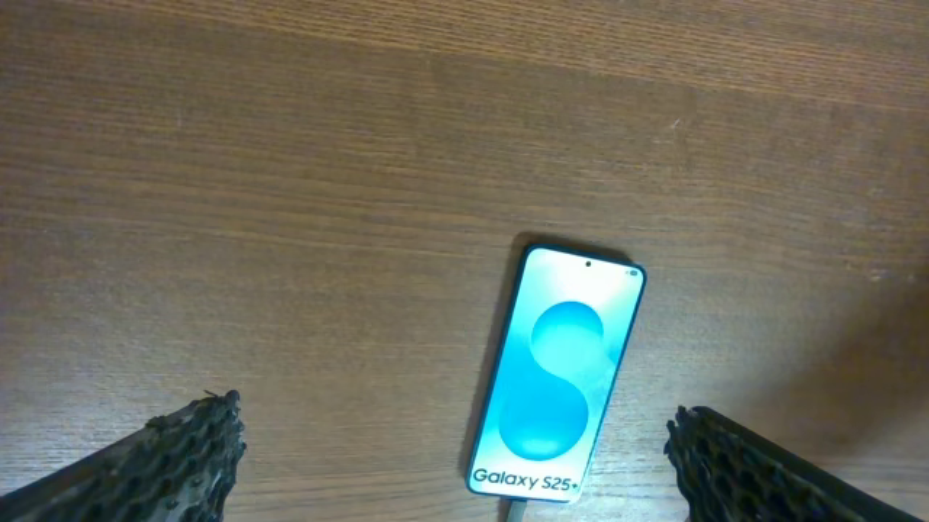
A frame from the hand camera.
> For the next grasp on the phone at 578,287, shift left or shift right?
Right
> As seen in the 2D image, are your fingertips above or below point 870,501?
Above
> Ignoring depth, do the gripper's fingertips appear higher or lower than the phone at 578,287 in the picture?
Lower
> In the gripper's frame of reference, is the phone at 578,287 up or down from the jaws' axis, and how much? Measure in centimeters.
5.9 cm down
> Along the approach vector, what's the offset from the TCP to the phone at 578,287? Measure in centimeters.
~16.4 cm
